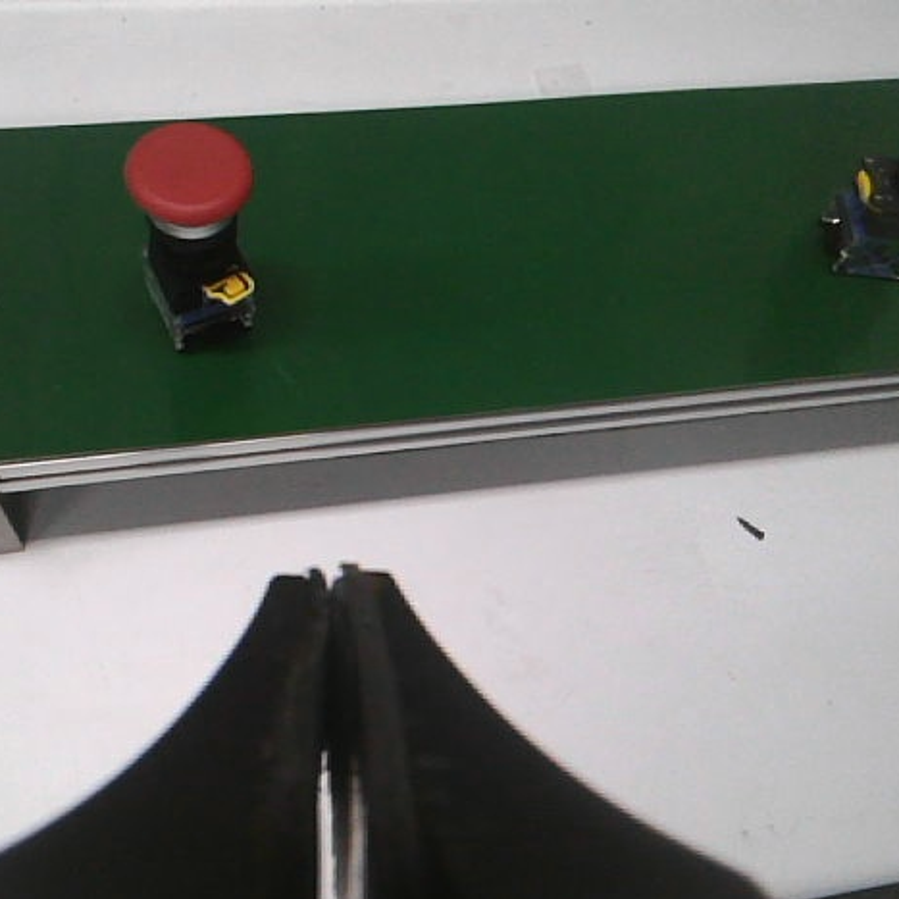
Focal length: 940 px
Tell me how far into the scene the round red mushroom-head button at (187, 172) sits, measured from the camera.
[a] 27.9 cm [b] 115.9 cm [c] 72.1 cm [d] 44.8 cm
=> a
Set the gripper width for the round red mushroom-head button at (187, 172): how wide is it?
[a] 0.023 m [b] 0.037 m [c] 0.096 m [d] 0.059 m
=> b
